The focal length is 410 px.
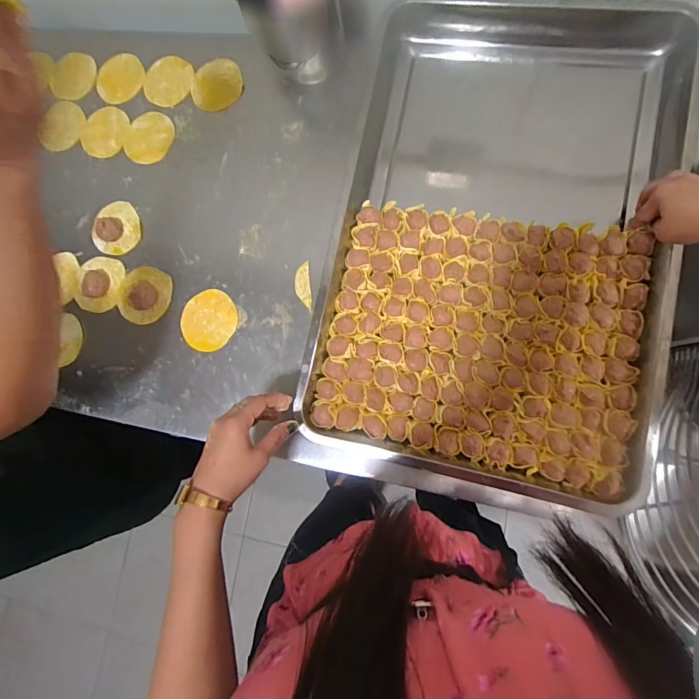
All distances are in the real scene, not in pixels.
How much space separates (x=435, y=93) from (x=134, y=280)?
656 mm

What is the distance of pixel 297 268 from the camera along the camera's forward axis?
1.849 ft

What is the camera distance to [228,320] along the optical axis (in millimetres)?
570

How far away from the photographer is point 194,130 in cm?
60.6

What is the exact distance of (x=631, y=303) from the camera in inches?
17.22

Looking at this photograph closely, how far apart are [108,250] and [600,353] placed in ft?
2.189

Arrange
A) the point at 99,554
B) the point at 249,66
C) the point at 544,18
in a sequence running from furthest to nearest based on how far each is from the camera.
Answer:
1. the point at 99,554
2. the point at 249,66
3. the point at 544,18

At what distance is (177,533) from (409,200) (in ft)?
2.669

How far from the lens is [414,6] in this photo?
0.509m

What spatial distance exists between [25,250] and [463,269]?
0.445m

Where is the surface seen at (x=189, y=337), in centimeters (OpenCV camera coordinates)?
(-21.9, -1.8, 57.3)

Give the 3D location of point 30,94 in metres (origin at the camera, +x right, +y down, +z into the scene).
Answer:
(-0.244, -0.196, 0.315)

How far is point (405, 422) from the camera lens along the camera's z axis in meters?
0.478

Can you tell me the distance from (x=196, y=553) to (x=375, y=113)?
54.6 centimetres

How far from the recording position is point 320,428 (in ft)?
1.634

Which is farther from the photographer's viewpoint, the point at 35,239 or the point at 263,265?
the point at 263,265

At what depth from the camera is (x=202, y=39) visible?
59.5cm

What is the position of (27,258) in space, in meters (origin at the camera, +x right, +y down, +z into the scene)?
(-0.290, -0.083, 0.377)

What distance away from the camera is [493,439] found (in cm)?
46.3

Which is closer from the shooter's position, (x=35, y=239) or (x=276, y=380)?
(x=35, y=239)

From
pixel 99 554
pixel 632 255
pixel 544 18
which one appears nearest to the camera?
pixel 632 255

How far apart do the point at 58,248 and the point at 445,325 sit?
58.4 centimetres

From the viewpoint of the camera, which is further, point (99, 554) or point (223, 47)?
point (99, 554)
